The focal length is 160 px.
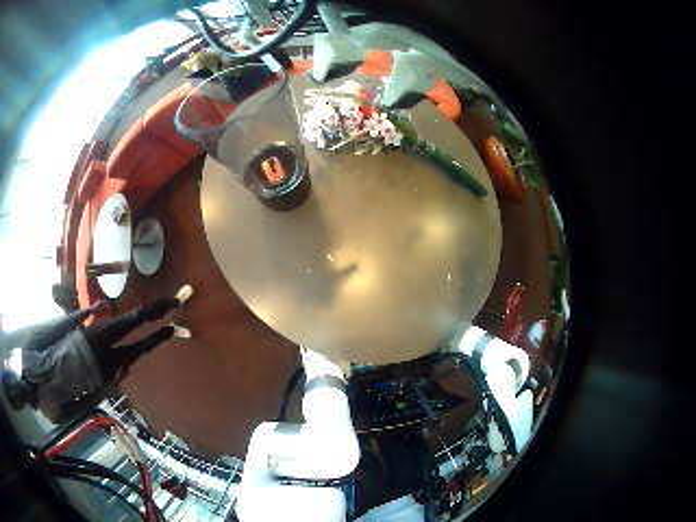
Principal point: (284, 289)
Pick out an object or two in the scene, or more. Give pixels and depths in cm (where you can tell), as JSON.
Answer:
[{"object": "vase", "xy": [277, 175], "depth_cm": 21.0}, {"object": "round table", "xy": [403, 272], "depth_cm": 29.8}, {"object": "bouquet", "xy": [359, 125]}]

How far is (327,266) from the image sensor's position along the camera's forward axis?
33.0 centimetres

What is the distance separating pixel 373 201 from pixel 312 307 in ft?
0.871

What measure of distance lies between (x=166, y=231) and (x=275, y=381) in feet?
5.736

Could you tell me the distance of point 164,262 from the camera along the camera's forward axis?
54.35 inches

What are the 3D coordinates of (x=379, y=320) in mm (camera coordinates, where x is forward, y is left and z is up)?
(325, -216, -69)

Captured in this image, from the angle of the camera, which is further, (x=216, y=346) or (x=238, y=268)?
(x=216, y=346)

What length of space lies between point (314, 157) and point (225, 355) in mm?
1535

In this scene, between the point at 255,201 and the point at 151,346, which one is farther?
the point at 151,346

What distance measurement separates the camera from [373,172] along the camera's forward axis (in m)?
0.275

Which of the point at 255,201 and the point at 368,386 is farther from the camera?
the point at 368,386

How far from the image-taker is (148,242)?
132.7 cm

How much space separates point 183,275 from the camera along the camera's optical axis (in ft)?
4.428

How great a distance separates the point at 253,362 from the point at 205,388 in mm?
761

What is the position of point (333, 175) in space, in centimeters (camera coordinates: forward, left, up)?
(29.4, -11.0, 24.6)

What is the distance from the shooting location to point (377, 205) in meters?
0.287

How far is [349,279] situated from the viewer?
326 mm

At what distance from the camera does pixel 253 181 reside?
0.204m
